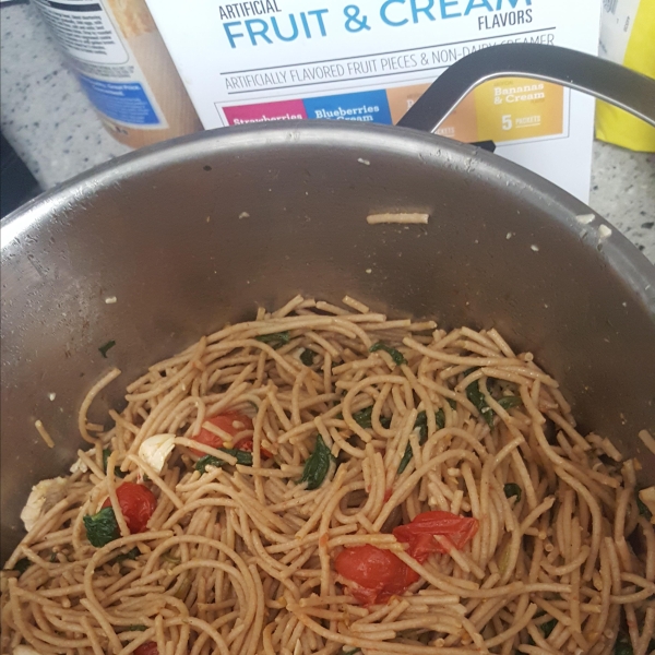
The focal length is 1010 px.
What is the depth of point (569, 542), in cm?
35.4
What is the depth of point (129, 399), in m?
0.415
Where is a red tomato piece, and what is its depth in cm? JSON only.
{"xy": [433, 528], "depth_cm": 35.7}
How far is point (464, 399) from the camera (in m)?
0.381
